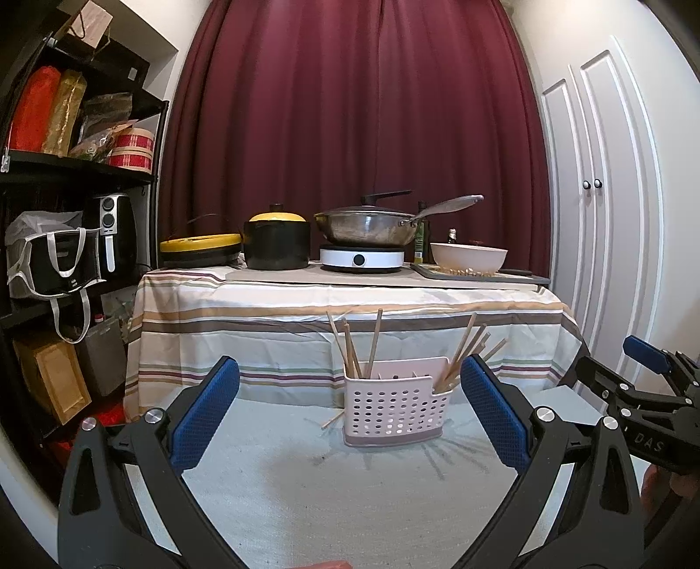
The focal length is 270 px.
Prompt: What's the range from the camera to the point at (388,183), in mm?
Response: The camera is 1062 mm from the point at (388,183).

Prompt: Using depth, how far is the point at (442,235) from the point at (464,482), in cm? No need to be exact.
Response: Close to 97 cm.

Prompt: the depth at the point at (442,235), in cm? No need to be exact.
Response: I'd estimate 110 cm.

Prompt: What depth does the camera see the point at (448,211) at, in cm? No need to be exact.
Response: I'd estimate 60 cm.

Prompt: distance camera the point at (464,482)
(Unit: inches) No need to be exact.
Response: The depth is 12 in.

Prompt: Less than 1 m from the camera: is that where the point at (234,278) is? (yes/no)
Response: Yes.

